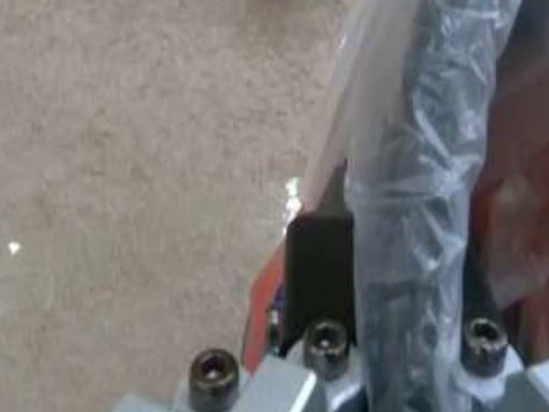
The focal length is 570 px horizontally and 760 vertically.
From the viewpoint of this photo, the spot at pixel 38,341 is sixteen inches away.
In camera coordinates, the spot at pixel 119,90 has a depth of eighteen inches.
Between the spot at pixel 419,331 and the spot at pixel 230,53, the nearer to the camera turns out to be the spot at pixel 419,331.
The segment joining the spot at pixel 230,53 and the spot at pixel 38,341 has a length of nine inches.
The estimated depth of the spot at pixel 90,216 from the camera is seventeen inches.
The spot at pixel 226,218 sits eighteen inches from the camera.
